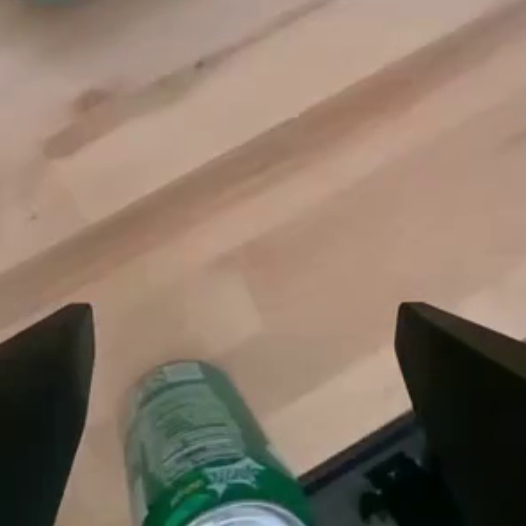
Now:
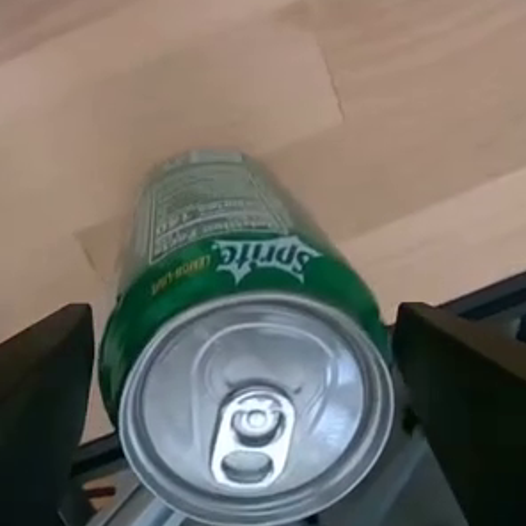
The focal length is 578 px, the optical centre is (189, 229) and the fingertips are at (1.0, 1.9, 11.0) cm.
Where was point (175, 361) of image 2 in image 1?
out of view
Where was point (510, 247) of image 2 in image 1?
[384, 403]
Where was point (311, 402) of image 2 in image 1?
out of view
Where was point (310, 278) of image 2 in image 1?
[260, 485]
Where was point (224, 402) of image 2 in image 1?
out of view
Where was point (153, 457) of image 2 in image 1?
out of view
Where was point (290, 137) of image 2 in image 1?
[230, 344]
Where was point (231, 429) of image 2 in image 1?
out of view
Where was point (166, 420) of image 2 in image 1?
out of view
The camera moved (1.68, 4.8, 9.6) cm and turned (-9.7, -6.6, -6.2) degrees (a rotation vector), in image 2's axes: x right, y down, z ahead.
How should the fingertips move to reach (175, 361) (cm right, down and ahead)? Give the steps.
In image 1: out of view, so can't triangulate
Estimated depth ≈ 10.4 cm
Right of the camera = (x − centre x) × depth / focal length = (175 − 189) × 10.4 / 578 = -0.3 cm
Down from the camera = (y − centre y) × depth / focal length = (361 − 229) × 10.4 / 578 = 2.4 cm
From the fingertips = (right, down, depth) − fingertips = (-0.3, 2.4, 10.4) − (1.0, 1.9, 11.0) = (-1.3, 0.5, -0.6) cm
Between the fingers? yes
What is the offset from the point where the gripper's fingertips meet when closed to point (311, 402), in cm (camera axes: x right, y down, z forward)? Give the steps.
In image 1: out of view, so can't triangulate
Estimated depth ≈ 10.7 cm
Right of the camera = (x − centre x) × depth / focal length = (311 − 189) × 10.7 / 578 = 2.3 cm
Down from the camera = (y − centre y) × depth / focal length = (402 − 229) × 10.7 / 578 = 3.2 cm
From the fingertips = (right, down, depth) − fingertips = (2.3, 3.2, 10.7) − (1.0, 1.9, 11.0) = (1.3, 1.3, -0.3) cm
Between the fingers? maybe
